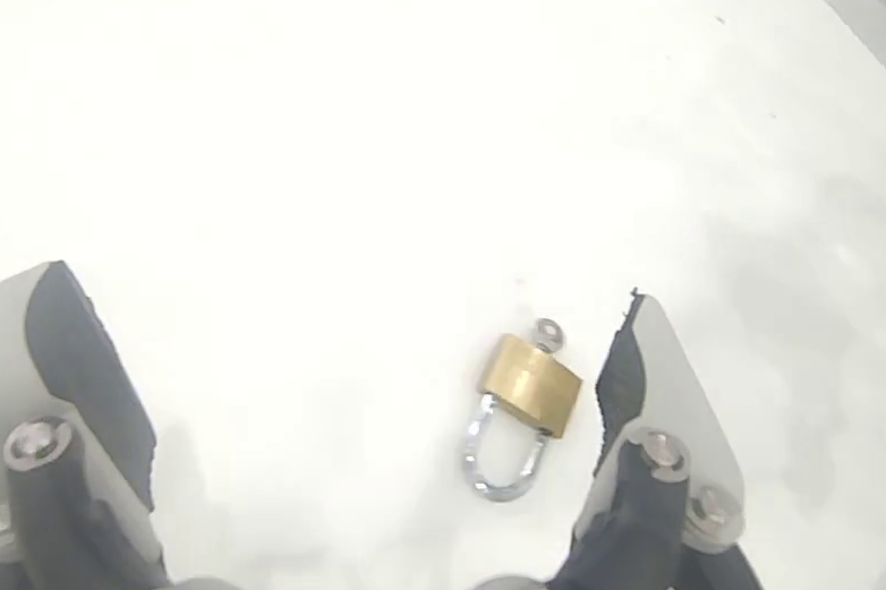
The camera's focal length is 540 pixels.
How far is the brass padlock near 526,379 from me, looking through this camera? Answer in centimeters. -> approx. 26.0 centimeters
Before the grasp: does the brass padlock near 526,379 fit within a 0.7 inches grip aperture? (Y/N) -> N
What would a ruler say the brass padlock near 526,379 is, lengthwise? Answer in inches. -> approx. 3.9 inches
